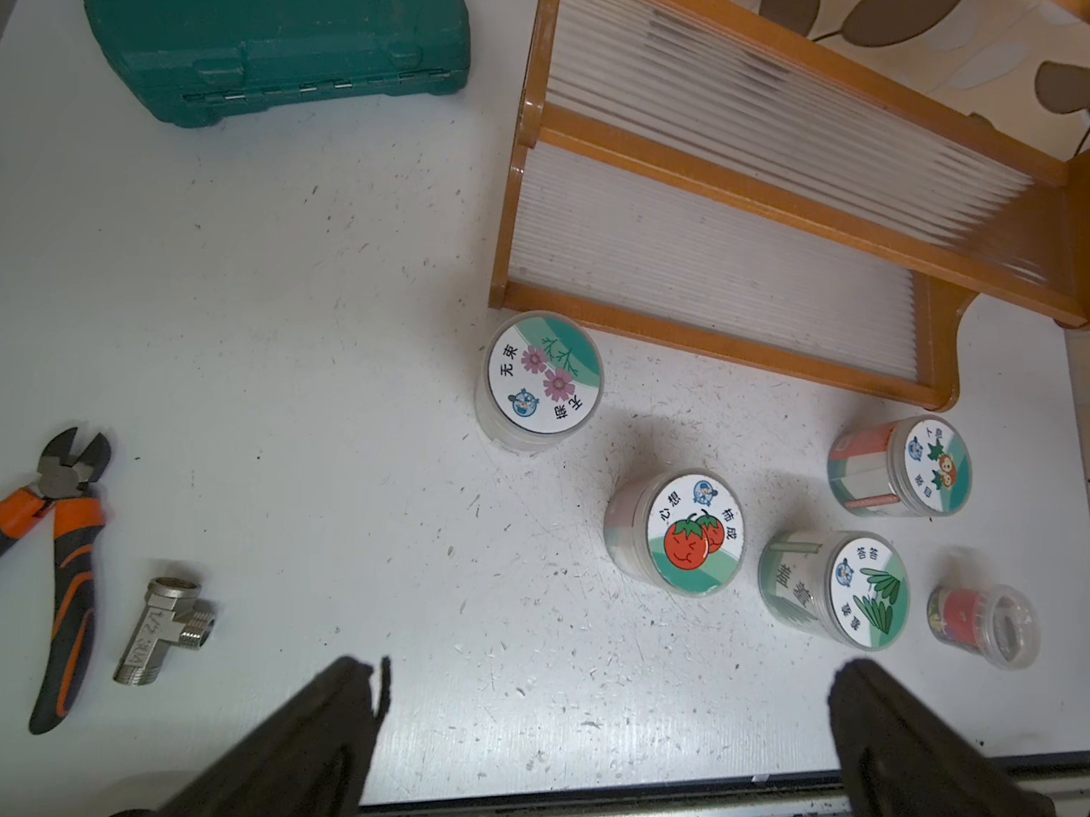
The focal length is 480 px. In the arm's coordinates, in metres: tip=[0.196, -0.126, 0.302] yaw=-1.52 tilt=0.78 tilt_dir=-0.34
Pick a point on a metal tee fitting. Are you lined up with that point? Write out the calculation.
Metal tee fitting: pixel (179, 625)
Going straight down, the gripper lands at: (471, 575)
Error right in the image ≈ -0.170 m
Error up in the image ≈ -0.020 m
Image right, in the arm's axes = (cos(yaw), sin(yaw)) = (cos(-1.52), sin(-1.52)) = (0.051, -0.999)
Image up, in the arm's axes = (-sin(yaw), cos(yaw)) = (0.999, 0.051)
Move = error right × image right + error up × image up = -0.170 × (0.051, -0.999) + (-0.020) × (0.999, 0.051) = (-0.029, 0.169) m
Goal = tip + move = (0.196, -0.126) + (-0.029, 0.169) = (0.167, 0.043) m
Length of the move = √((-0.029)² + 0.169²) = 0.171 m
Lined up (within 0.02 m)? 0.171 ≥ 0.02, so no
